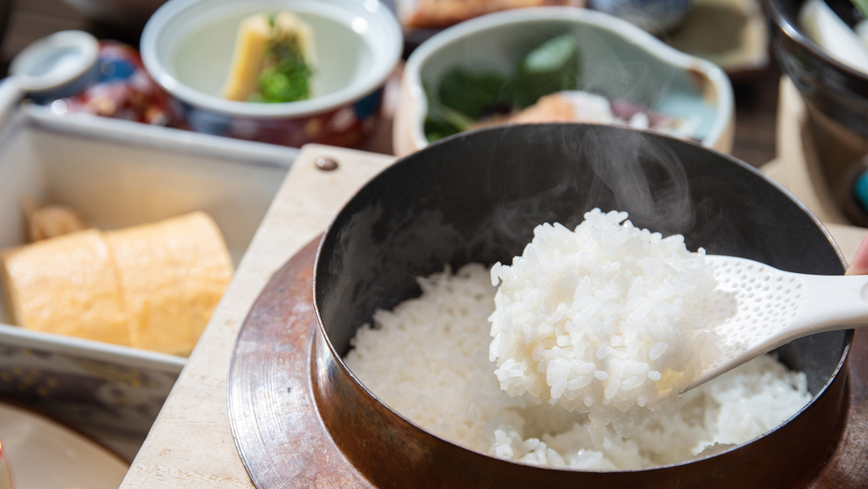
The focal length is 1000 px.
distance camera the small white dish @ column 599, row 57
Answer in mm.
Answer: approx. 408mm
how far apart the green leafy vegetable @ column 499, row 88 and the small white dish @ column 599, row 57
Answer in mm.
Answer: approx. 42mm
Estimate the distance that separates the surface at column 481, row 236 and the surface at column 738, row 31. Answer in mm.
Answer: approx. 223mm
